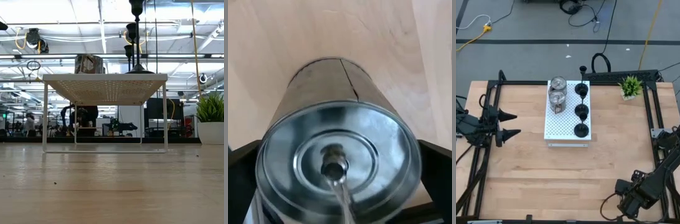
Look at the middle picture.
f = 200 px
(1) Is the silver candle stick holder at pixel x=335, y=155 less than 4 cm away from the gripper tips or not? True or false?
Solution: true
